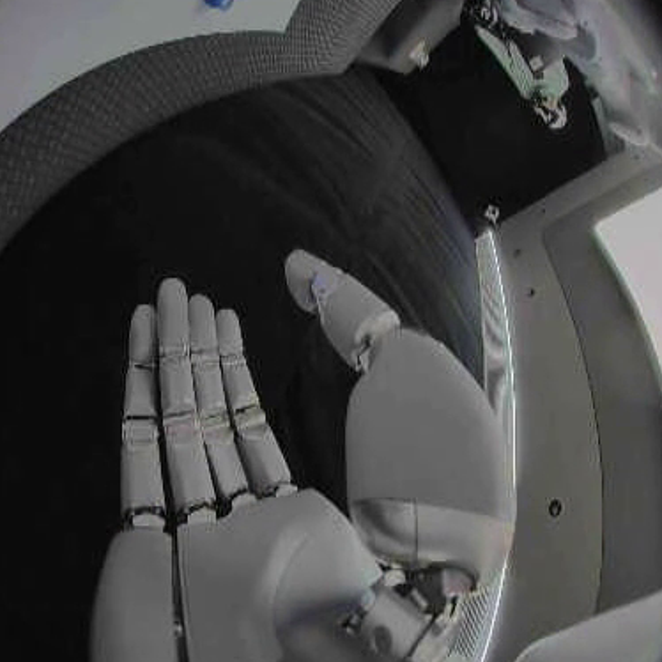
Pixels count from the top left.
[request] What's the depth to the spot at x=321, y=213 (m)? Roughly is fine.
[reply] 0.9
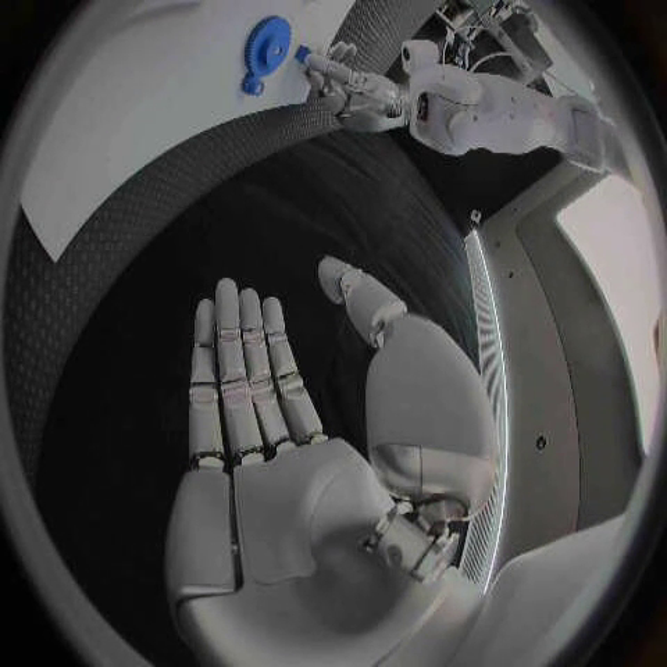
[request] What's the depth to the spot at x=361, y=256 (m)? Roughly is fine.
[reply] 1.0
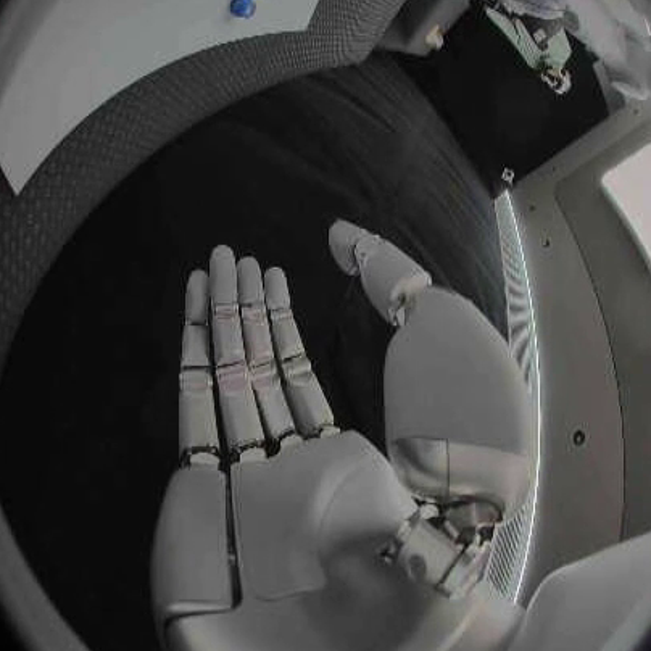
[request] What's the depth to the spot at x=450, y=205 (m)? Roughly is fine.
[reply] 1.4
